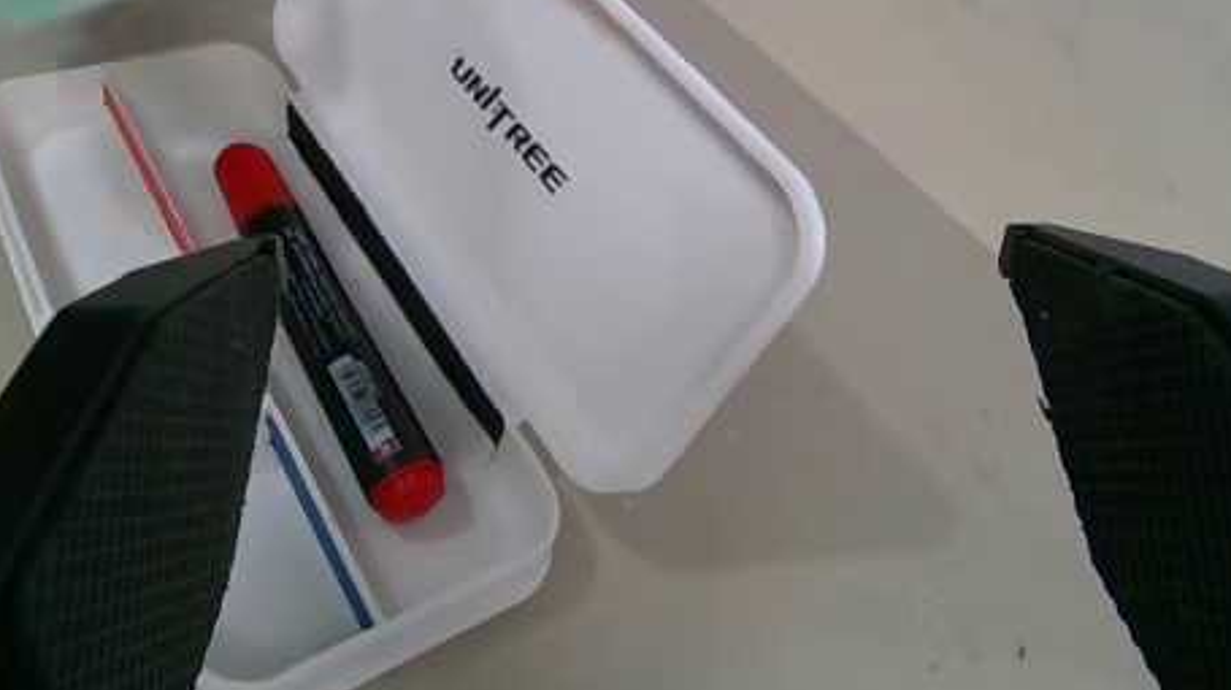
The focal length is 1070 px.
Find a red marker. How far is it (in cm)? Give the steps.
Pixel: (331, 331)
Edges: (295, 349), (356, 315)
Size in pixels = √((356 - 295)² + (349 - 315)²) = 70 px
Physical size ≈ 1.7 cm
Distance = focal length · physical size / size in pixels = 1070 · 1.7 / 70 = 26.0 cm
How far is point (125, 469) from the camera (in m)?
0.067
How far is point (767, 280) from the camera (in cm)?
20.7
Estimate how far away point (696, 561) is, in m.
0.248
